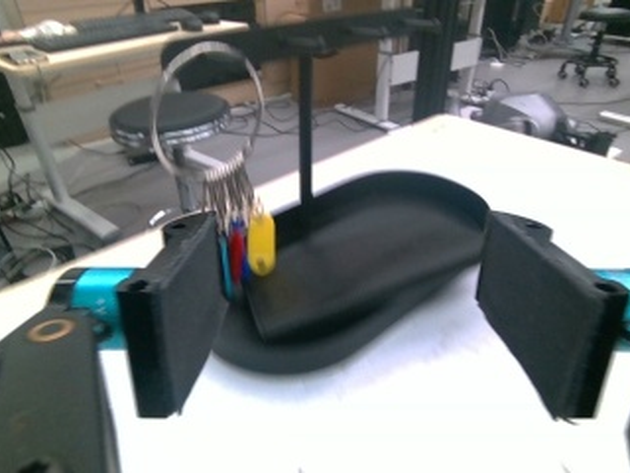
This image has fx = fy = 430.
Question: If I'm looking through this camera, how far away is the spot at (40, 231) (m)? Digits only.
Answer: 1.60

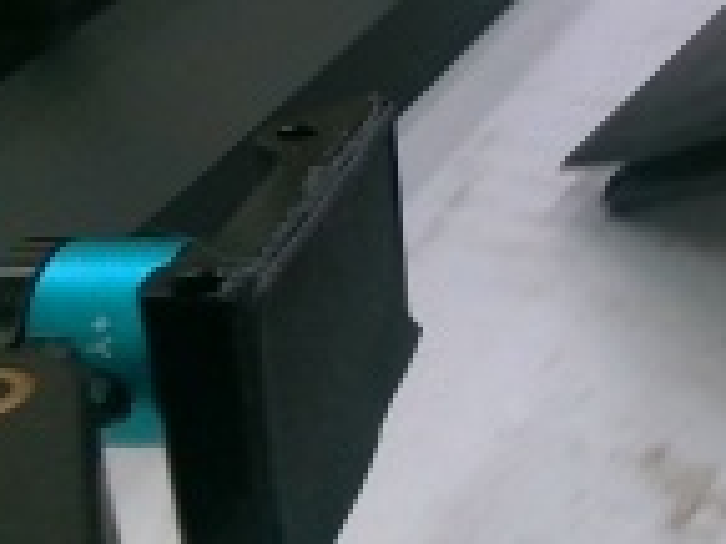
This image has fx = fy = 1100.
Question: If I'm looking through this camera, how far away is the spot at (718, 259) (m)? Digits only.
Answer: 0.23

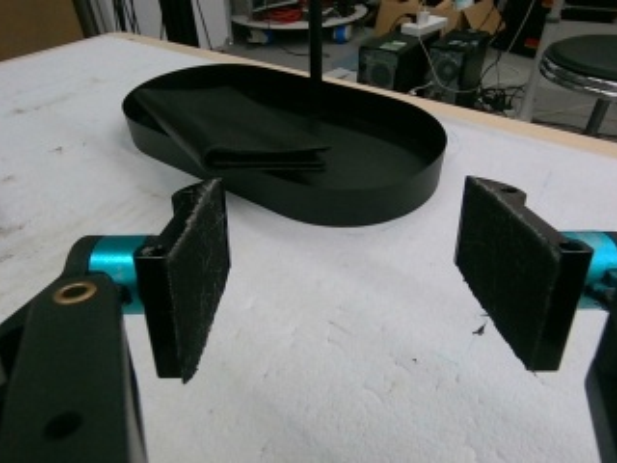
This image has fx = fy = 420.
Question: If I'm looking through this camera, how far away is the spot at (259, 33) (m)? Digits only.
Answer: 2.79

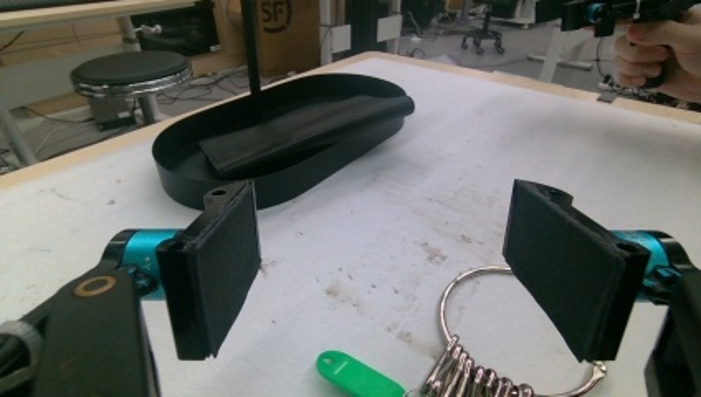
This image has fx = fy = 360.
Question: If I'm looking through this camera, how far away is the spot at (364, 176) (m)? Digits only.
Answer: 0.33

